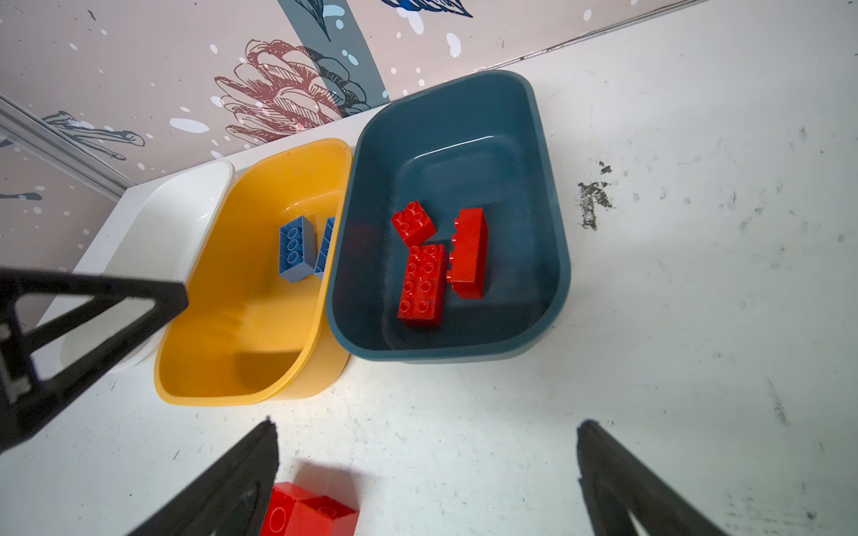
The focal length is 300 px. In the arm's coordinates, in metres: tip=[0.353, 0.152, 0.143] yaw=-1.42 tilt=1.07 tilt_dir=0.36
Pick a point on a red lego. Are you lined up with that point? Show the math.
Red lego: at (466, 276)
Where the gripper would land if lowered straight down: (495, 451)
Gap right in the picture ~ -0.002 m
Gap up in the picture ~ 0.105 m
Picture right, in the arm's axes = (cos(yaw), sin(yaw)) = (cos(-1.42), sin(-1.42)) = (0.150, -0.989)
Picture up, in the arm's axes = (-sin(yaw), cos(yaw)) = (0.989, 0.150)
Move = gap right * picture right + gap up * picture up = -0.002 * (0.150, -0.989) + 0.105 * (0.989, 0.150) = (0.104, 0.018) m
New position = tip + move = (0.353, 0.152) + (0.104, 0.018) = (0.457, 0.170) m
Distance to move = sqrt(0.104**2 + 0.018**2) = 0.106 m
Lined up (within 0.02 m)? 0.106 >= 0.02, so no
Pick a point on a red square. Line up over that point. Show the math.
Red square: at (323, 516)
Where the gripper would land if lowered straight down: (495, 451)
Gap right in the picture ~ -0.106 m
Gap up in the picture ~ -0.031 m
Picture right, in the arm's axes = (cos(yaw), sin(yaw)) = (cos(-1.42), sin(-1.42)) = (0.150, -0.989)
Picture up, in the arm's axes = (-sin(yaw), cos(yaw)) = (0.989, 0.150)
Move = gap right * picture right + gap up * picture up = -0.106 * (0.150, -0.989) + (-0.031) * (0.989, 0.150) = (-0.047, 0.100) m
New position = tip + move = (0.353, 0.152) + (-0.047, 0.100) = (0.306, 0.252) m
Distance to move = sqrt((-0.047)**2 + 0.100**2) = 0.110 m
Lined up before the move (within 0.02 m)? 0.110 >= 0.02, so no
